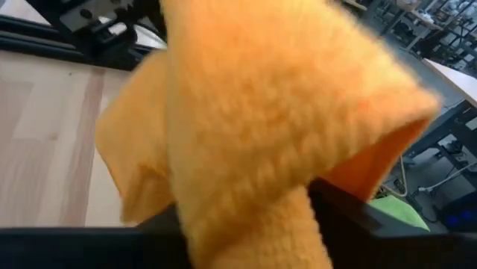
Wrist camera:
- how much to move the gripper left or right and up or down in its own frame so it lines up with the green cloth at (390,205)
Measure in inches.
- The in-plane displacement from the gripper axis to the green cloth at (390,205) amounts to 10.3 inches to the right and 8.4 inches down.
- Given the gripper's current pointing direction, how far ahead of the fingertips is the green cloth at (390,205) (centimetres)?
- Approximately 26.5 centimetres.
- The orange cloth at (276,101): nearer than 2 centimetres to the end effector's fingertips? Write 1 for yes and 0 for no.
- 0
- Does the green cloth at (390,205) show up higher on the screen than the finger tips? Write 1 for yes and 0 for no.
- 0.
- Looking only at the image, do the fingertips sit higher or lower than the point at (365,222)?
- In the image, the fingertips appear higher than the point at (365,222).
